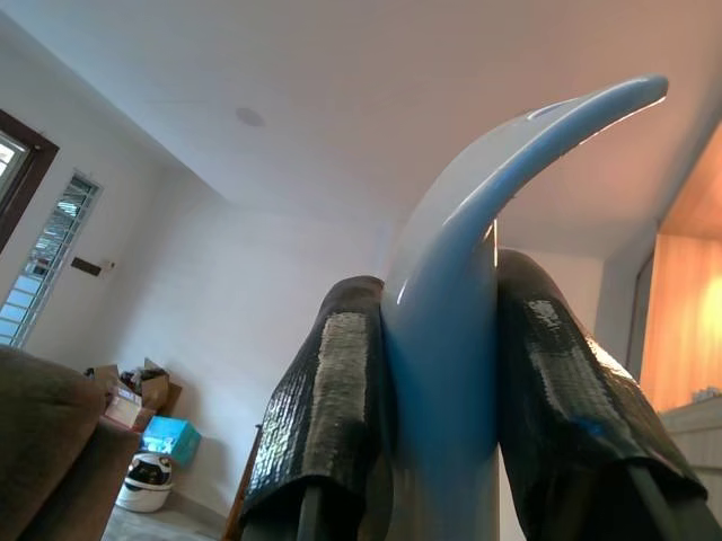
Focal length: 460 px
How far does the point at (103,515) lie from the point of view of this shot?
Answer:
90.9 centimetres
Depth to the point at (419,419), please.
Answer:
7.7 centimetres
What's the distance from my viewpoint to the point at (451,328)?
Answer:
7.1 centimetres
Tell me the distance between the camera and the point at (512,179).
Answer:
6.9 centimetres
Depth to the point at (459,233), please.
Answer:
7.0 centimetres
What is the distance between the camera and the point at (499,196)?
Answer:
7.0 centimetres
